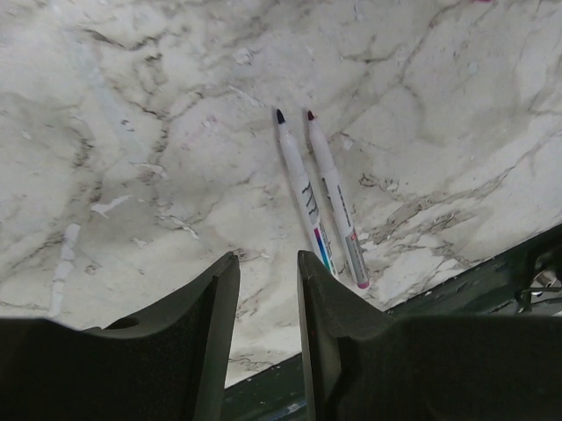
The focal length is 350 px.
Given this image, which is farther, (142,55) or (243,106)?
(243,106)

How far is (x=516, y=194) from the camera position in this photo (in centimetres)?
25.4

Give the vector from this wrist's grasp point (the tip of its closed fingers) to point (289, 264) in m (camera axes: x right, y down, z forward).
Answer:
(0.010, 0.013, 0.074)

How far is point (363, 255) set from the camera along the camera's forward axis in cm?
24.0

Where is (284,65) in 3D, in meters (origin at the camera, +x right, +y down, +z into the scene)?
(0.000, -0.071, 0.162)

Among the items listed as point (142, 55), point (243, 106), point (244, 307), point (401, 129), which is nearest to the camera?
point (142, 55)

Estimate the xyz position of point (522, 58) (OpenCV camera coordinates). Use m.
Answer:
(0.139, -0.091, 0.198)

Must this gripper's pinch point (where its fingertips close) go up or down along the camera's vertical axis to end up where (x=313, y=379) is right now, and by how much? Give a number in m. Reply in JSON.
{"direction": "down", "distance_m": 0.023}

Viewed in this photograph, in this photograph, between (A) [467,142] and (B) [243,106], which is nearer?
(B) [243,106]

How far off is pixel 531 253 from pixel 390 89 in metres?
0.221

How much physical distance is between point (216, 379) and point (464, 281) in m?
0.260

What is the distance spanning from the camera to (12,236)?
0.164 m

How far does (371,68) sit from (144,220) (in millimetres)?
141

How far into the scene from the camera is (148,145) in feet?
0.532

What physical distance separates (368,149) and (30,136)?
166 millimetres

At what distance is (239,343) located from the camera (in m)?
0.247

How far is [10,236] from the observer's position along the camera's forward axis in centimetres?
16.4

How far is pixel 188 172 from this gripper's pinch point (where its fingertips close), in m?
0.063

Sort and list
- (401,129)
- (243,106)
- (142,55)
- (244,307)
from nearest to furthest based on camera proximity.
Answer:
(142,55), (243,106), (401,129), (244,307)

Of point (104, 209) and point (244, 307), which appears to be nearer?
point (104, 209)

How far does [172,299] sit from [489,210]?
246 mm

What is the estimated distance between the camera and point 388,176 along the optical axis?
8.34 inches

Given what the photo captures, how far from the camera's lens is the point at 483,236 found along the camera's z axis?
26.7cm

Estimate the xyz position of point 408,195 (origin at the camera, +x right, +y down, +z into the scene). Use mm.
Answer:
(81, -13, 224)

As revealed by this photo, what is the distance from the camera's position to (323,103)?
0.177m

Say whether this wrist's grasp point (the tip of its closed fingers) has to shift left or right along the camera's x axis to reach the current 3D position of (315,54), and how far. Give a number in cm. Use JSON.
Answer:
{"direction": "right", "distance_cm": 2.2}

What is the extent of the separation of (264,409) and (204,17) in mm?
297
